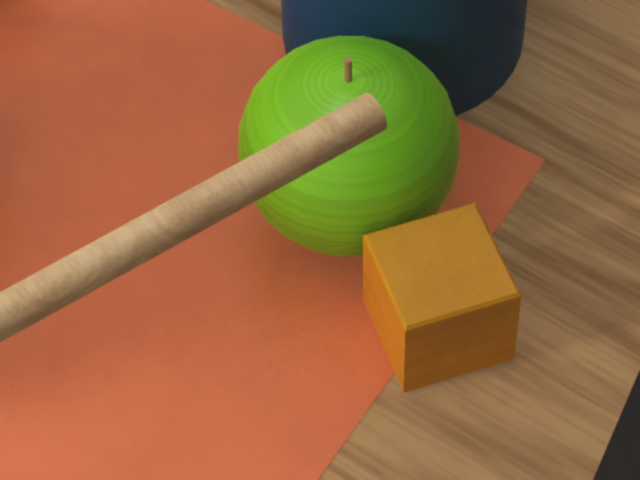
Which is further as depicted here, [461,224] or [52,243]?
[52,243]

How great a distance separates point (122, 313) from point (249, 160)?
22.8 cm

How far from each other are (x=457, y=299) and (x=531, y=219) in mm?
78

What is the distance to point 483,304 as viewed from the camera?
0.647 metres

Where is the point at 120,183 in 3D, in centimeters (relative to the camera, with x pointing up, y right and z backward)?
(2.0, -7.1, -72.6)

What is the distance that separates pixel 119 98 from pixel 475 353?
0.173 meters

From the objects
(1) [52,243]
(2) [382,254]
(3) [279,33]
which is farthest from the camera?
(3) [279,33]

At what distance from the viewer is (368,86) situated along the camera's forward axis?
2.169 ft

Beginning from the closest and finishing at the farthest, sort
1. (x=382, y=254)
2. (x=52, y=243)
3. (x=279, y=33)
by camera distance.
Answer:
(x=382, y=254) < (x=52, y=243) < (x=279, y=33)

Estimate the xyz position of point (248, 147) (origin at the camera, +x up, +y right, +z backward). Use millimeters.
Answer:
(30, -24, -673)

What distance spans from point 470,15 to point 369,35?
1.39 inches

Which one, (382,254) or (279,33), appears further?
(279,33)

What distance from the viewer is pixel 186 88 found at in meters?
0.751

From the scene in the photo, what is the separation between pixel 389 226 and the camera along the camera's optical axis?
0.668 meters

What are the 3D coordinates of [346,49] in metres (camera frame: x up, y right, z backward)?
(0.063, 0.009, -0.673)

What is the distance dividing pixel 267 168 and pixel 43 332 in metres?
0.235

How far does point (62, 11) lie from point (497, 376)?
226mm

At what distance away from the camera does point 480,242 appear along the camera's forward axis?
66.0cm

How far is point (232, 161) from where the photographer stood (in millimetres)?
731

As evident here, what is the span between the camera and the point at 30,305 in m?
0.457

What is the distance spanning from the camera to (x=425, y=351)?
25.84 inches

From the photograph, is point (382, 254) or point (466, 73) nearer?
point (382, 254)

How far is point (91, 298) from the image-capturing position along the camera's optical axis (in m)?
0.698
